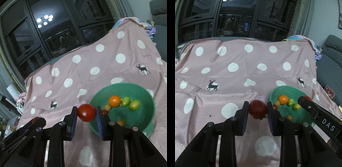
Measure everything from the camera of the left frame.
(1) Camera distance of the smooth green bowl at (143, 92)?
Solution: Around 20.0 cm.
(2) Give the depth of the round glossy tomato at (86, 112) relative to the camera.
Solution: Around 10.3 cm.
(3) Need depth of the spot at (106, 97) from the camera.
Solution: Around 28.9 cm.
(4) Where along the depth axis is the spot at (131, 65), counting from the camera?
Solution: Around 42.2 cm.
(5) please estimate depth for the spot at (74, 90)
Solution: Around 47.4 cm.
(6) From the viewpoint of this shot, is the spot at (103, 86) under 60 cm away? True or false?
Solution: True.
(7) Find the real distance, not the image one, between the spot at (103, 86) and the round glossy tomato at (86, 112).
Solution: Around 31.3 cm.
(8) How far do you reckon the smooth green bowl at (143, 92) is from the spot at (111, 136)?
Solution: Around 21.9 cm.
